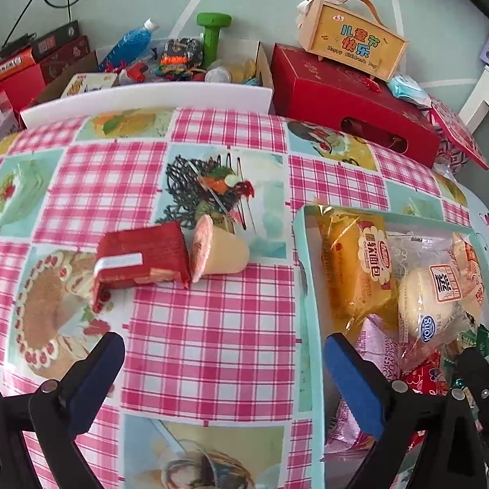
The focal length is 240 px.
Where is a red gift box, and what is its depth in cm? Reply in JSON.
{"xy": [355, 99], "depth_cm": 28.0}
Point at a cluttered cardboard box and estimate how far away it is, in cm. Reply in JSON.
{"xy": [160, 71], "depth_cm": 33.7}
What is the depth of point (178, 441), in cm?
13.8
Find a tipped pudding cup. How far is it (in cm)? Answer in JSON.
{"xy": [220, 251], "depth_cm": 16.5}
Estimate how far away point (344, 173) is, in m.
0.23
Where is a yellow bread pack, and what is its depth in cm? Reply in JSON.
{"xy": [357, 267], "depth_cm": 15.2}
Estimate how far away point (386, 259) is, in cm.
15.1
